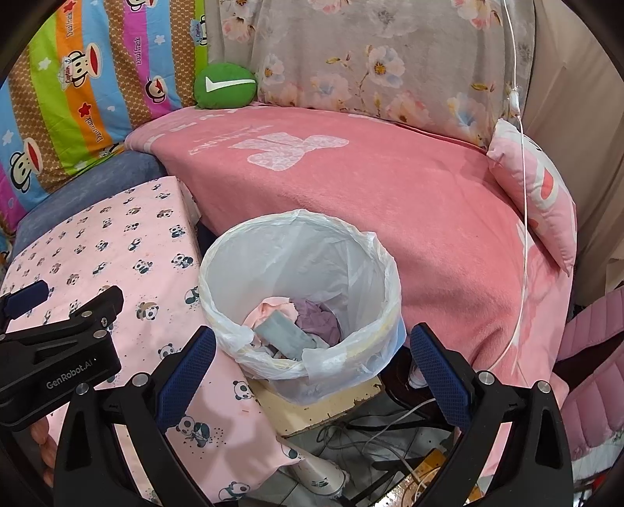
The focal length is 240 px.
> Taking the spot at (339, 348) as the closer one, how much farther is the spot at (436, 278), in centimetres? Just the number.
8.6
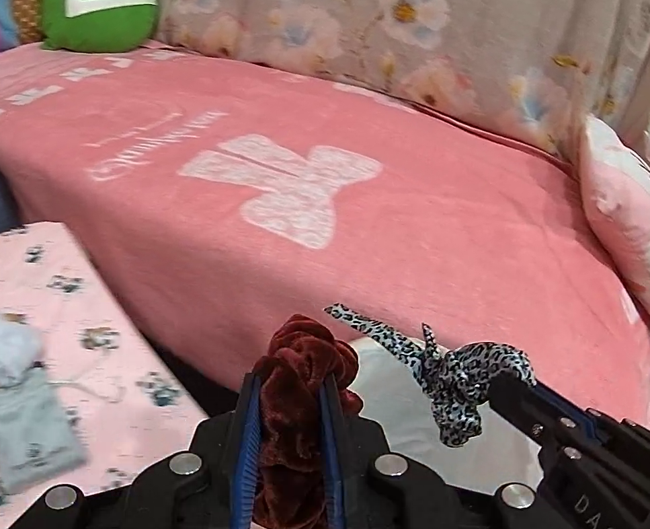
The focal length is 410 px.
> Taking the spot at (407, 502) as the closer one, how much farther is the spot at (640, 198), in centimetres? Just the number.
46.2
